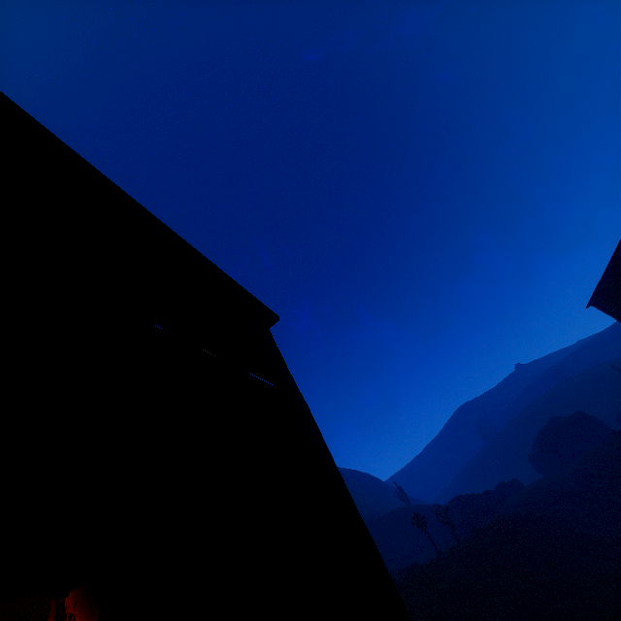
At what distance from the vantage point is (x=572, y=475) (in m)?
33.3

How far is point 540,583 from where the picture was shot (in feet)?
59.9

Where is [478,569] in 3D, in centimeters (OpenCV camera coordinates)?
(1085, 1667, 2002)

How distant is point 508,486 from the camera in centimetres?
4244

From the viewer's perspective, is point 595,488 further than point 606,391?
No

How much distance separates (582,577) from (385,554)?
29.9 metres

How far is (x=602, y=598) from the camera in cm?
1605

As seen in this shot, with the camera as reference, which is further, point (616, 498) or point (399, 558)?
point (399, 558)

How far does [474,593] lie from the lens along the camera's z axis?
17.8 m

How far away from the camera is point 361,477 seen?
73.4 m

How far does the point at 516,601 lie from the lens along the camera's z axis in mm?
17109

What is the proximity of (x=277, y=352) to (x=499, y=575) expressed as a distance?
23797 millimetres

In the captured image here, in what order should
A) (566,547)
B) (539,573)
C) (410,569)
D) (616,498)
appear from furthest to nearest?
(616,498) → (410,569) → (566,547) → (539,573)

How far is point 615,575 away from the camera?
17094mm

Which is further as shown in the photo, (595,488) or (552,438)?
(552,438)

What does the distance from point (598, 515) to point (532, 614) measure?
1828 cm

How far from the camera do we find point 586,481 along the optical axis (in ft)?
103

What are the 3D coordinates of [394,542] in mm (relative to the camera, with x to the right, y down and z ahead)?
(11514, 31879, 42594)

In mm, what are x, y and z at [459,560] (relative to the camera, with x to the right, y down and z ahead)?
(10508, 17628, 21906)

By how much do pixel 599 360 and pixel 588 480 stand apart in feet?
202

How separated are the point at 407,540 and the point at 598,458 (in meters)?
25.3

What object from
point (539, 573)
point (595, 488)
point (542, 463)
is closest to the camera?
point (539, 573)

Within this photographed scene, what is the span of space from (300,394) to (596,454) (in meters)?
43.7
